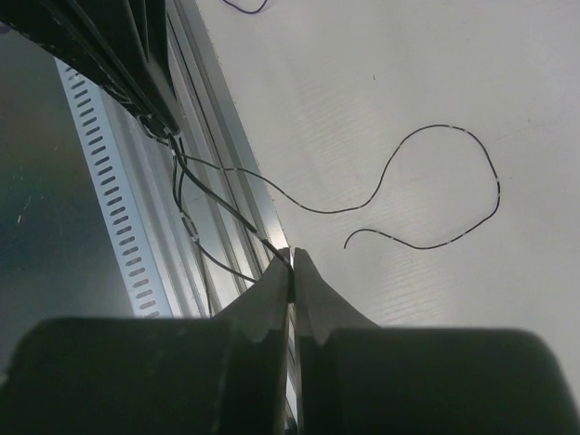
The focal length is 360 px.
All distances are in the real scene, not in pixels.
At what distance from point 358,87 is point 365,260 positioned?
15.5 centimetres

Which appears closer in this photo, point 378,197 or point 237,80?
point 378,197

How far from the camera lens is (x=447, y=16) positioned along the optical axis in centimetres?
31.6

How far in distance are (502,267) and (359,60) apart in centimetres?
21.6

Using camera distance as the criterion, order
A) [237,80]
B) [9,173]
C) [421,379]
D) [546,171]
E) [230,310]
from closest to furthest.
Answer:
[421,379] → [230,310] → [546,171] → [237,80] → [9,173]

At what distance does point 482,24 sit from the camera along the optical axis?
1.015 ft

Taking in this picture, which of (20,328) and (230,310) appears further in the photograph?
(20,328)

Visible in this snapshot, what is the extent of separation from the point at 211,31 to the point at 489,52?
0.846 ft

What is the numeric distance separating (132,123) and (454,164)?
310mm

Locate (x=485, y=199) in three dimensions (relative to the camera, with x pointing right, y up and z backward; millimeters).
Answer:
(162, 15, -298)

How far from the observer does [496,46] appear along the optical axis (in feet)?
1.003

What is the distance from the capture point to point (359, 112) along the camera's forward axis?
32.4cm

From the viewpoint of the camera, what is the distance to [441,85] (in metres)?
0.312

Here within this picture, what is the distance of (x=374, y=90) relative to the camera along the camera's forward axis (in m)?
0.323

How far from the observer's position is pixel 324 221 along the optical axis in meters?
0.323

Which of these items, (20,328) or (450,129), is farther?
(20,328)

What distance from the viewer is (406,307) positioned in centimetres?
30.4

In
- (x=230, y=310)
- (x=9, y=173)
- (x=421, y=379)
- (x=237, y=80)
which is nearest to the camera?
(x=421, y=379)

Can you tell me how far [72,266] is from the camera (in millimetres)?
370

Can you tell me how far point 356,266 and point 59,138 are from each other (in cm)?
33.6

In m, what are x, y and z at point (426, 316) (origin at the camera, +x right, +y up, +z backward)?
(0.114, -0.083, -0.300)

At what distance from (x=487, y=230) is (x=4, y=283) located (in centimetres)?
47.8

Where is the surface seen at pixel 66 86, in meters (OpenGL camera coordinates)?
(-0.240, 0.140, -0.390)
